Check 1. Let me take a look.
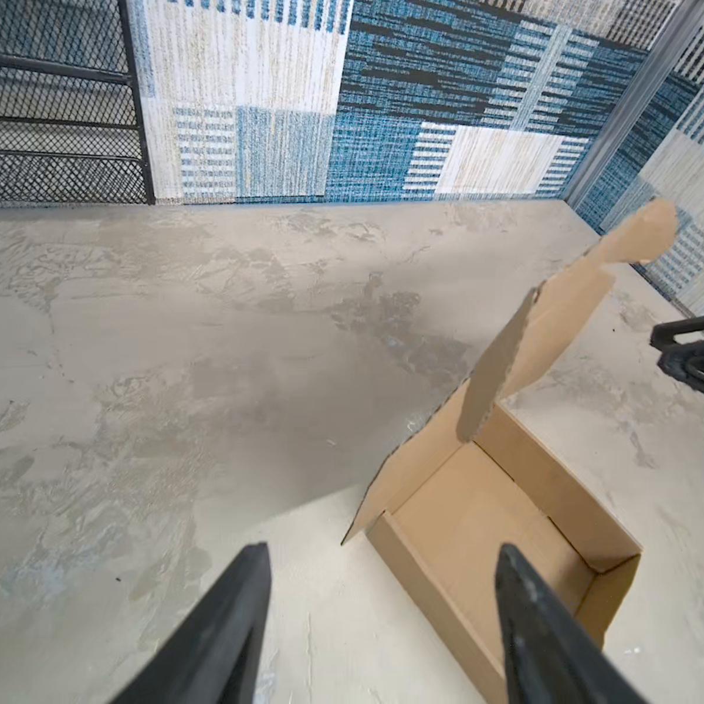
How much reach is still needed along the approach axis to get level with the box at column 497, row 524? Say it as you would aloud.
Seventeen centimetres.
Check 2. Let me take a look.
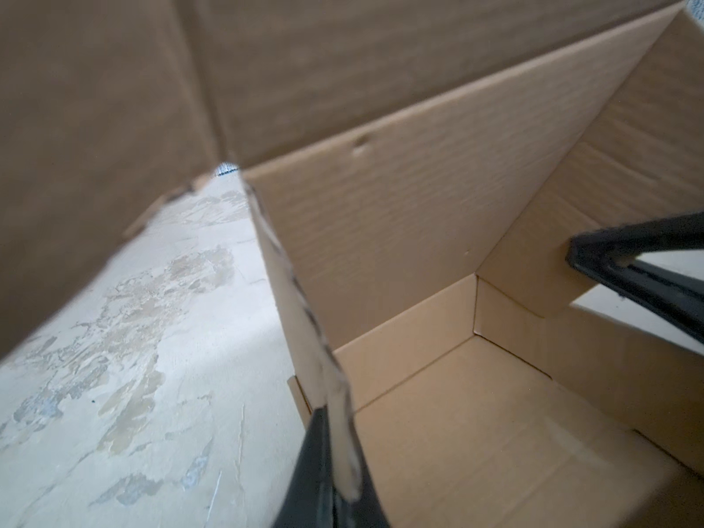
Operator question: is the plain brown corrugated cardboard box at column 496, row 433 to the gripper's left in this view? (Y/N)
N.
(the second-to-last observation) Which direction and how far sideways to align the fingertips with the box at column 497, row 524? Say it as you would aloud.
Right by ten centimetres.
